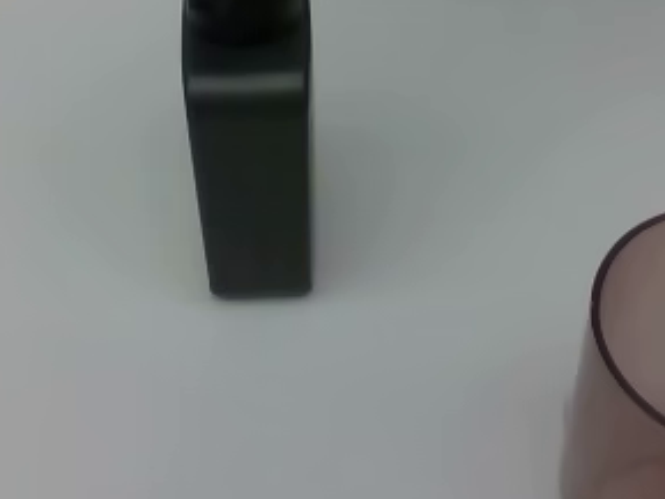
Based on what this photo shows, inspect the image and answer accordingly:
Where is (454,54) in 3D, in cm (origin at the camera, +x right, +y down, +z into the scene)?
(4.4, -7.1, 50.2)

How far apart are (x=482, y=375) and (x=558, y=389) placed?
0.074ft

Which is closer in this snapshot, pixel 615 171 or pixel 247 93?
pixel 247 93

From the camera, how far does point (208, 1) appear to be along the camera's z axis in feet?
1.129

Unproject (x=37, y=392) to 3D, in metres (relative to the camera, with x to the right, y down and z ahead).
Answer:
(-0.088, 0.043, 0.419)

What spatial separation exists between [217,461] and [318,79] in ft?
0.505

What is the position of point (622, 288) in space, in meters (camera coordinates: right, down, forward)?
(0.069, 0.009, 0.334)

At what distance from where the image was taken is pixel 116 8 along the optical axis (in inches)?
20.34

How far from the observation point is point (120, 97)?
49.0 cm

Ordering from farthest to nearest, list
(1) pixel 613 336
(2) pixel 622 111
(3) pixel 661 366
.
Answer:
(2) pixel 622 111 → (3) pixel 661 366 → (1) pixel 613 336

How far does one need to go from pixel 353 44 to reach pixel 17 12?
127 millimetres

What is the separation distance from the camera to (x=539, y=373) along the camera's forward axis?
424mm

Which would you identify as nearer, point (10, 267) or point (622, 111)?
point (10, 267)

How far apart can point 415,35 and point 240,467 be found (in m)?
0.184

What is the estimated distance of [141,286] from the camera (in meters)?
0.442

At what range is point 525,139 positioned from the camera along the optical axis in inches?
18.82

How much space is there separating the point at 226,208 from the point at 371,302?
0.229 feet

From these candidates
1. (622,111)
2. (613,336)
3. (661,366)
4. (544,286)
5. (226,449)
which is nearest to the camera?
(613,336)

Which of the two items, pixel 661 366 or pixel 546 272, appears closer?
pixel 661 366

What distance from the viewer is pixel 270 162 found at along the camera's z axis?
1.220 ft

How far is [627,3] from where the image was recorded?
0.517m

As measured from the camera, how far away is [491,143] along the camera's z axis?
0.477m

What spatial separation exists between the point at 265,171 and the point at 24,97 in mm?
150
